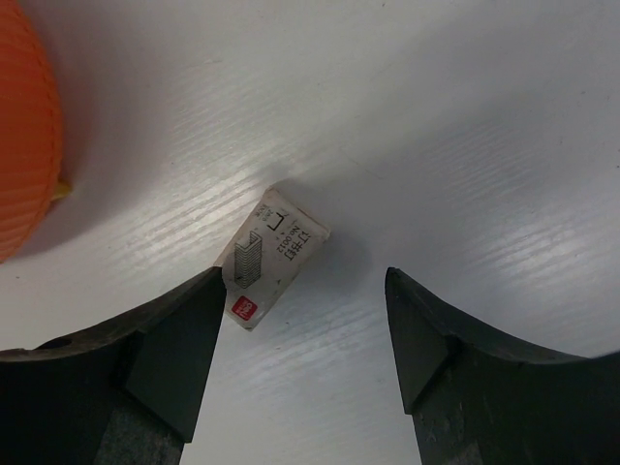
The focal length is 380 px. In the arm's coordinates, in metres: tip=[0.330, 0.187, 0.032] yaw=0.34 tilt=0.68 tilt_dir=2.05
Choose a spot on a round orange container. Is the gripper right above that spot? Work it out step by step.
Round orange container: pixel (31, 121)
Going straight down, the gripper lands at: (310, 265)
Gap right in the picture ~ -0.088 m
Gap up in the picture ~ 0.059 m
Picture right, in the arm's axes = (cos(yaw), sin(yaw)) = (cos(0.34), sin(0.34)) = (0.943, 0.333)
Picture up, in the arm's axes = (-sin(yaw), cos(yaw)) = (-0.333, 0.943)
Move = gap right * picture right + gap up * picture up = -0.088 * (0.943, 0.333) + 0.059 * (-0.333, 0.943) = (-0.103, 0.026) m
Target = tip + move = (0.330, 0.187) + (-0.103, 0.026) = (0.227, 0.213) m
Length of the move = sqrt((-0.103)**2 + 0.026**2) = 0.106 m
Lined up (within 0.02 m)? 0.106 >= 0.02, so no
